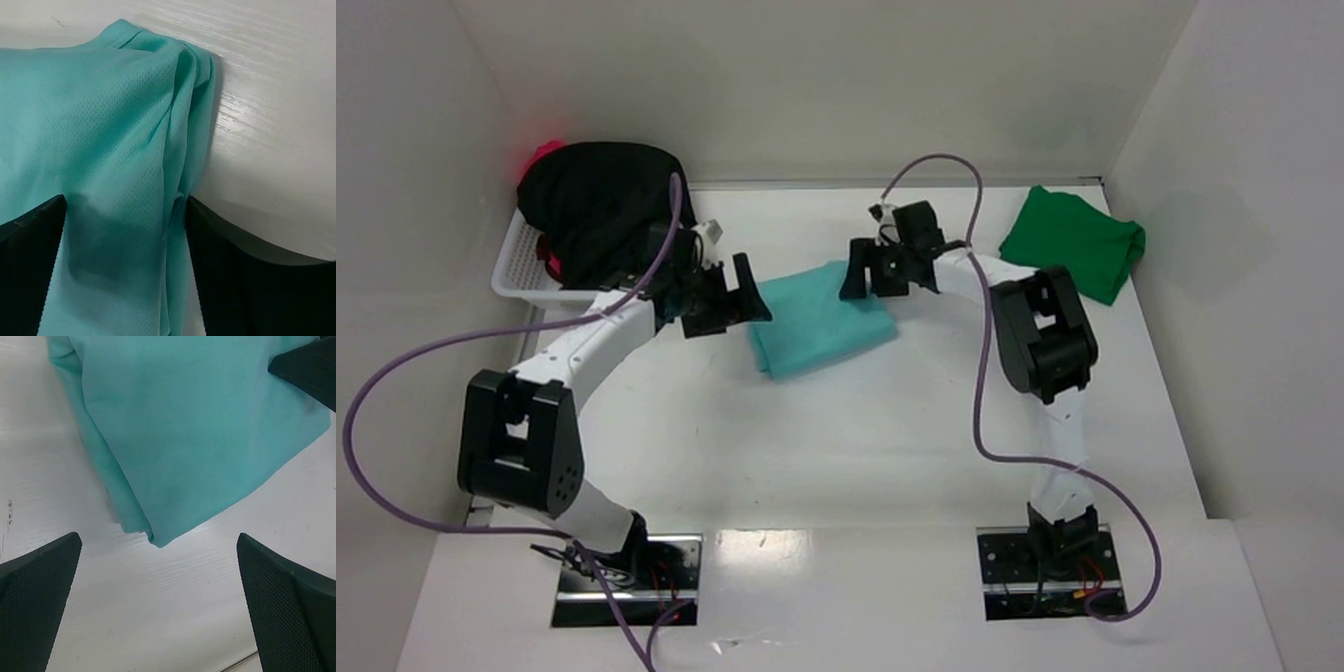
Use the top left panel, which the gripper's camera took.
[request] In the left-right direction, how far is the teal cloth located at 45,118 from the fingers? Measure in inches. Use signs: + is right.
[reply] -1.5
[request] How far should the end effector advance along its axis to be level with the teal cloth located at 45,118? Measure in inches.
[reply] 0.8
